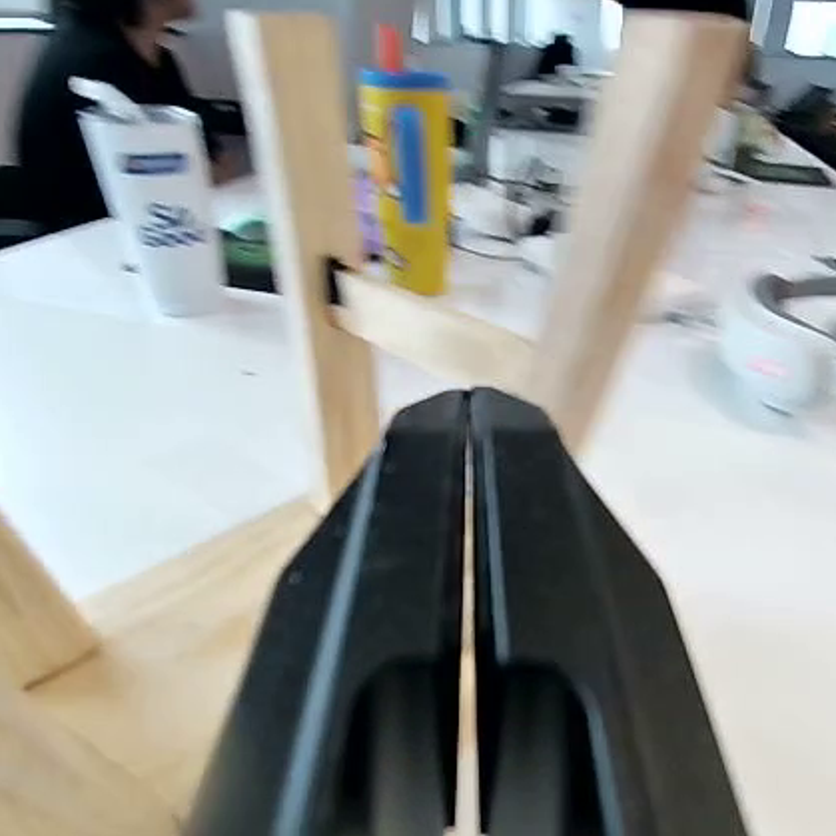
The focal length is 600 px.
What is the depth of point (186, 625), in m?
0.269
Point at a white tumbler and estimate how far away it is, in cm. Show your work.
Position in the image: (148, 160)
Endpoints: (115, 217), (209, 200)
Size in the image = √((209 − 115)² + (217 − 200)²) = 96 px
Real size ≈ 8.3 cm
Distance = focal length × real size ÷ size in the image = 600 × 8.3 ÷ 96 = 51.9 cm
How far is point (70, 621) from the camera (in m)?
0.240
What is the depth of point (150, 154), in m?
0.506
